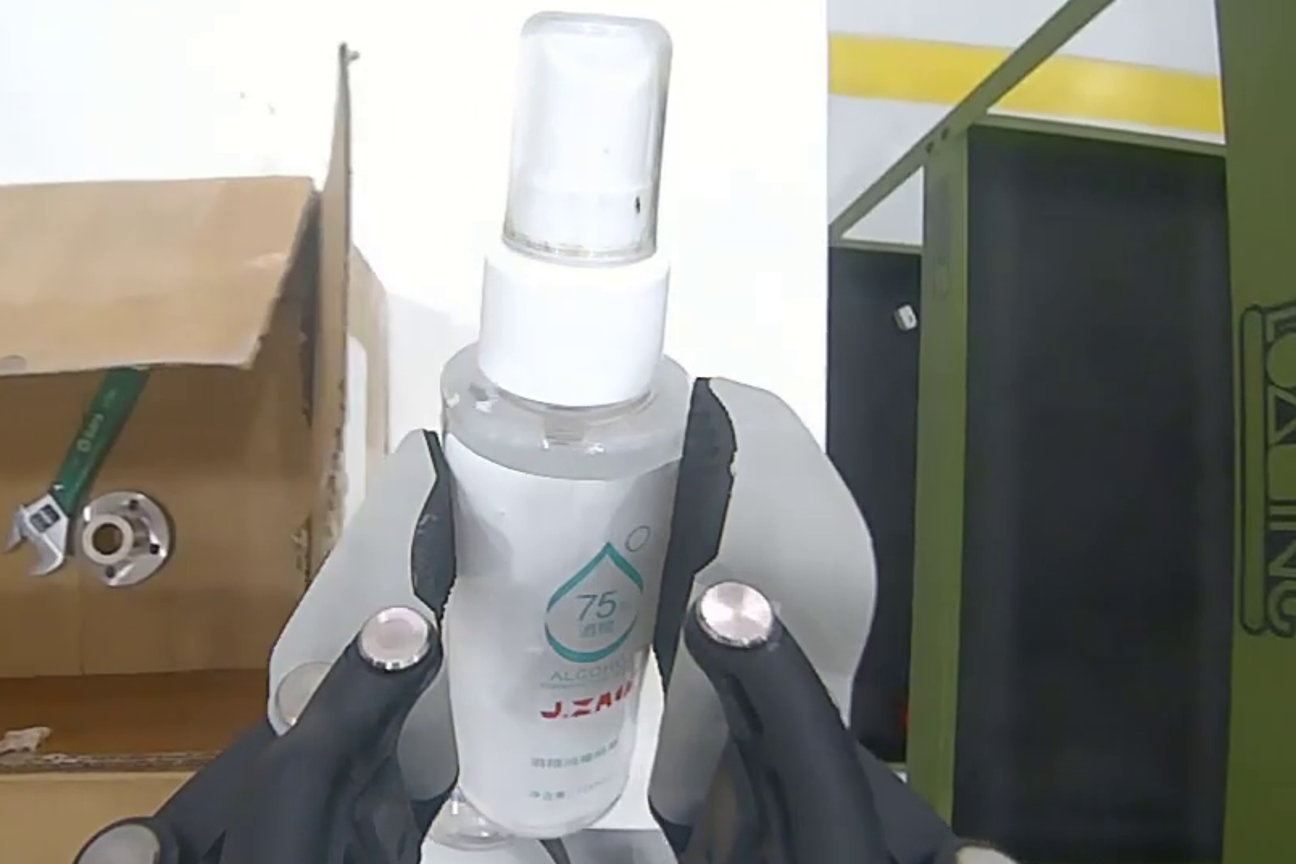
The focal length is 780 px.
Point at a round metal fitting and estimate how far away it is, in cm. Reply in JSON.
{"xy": [129, 535], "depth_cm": 45.0}
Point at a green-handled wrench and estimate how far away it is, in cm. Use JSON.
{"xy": [89, 469], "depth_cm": 45.9}
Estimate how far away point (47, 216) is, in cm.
29.5
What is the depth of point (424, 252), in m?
0.478
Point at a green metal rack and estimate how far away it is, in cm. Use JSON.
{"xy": [1266, 436], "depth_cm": 34.5}
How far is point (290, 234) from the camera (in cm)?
28.6
